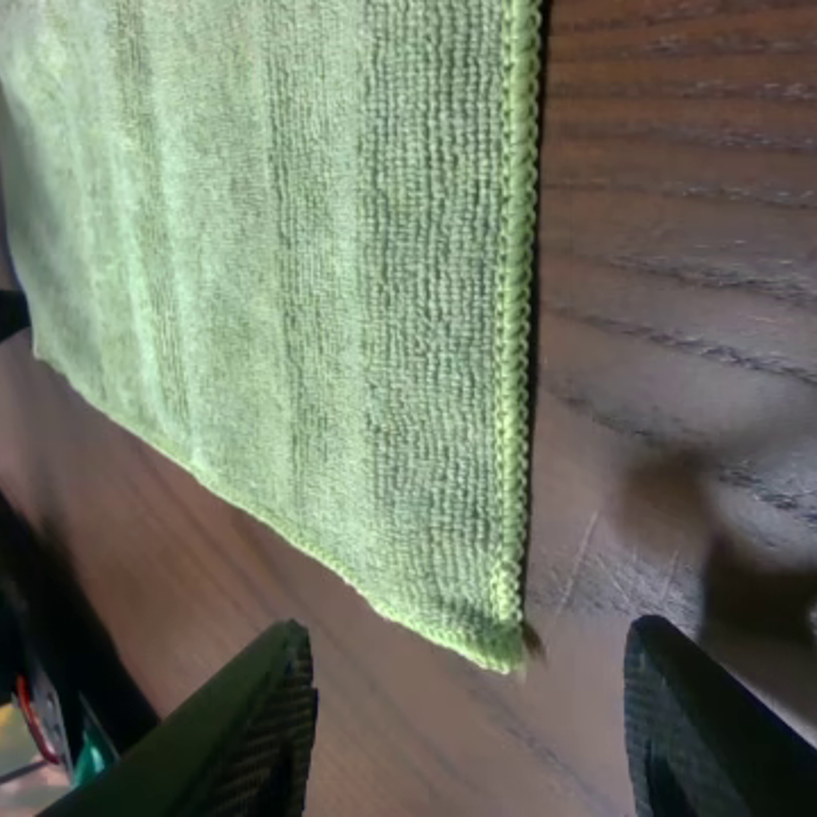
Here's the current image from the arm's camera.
**Question:** Is the cloth near (266, 148) beyond where the jaws end up after a 18 centimetres advance along their pointing direction? (yes/no)
**Answer:** no

**Question:** Determine if the cloth near (266, 148) is positioned left of the end effector. (yes/no)
**Answer:** yes

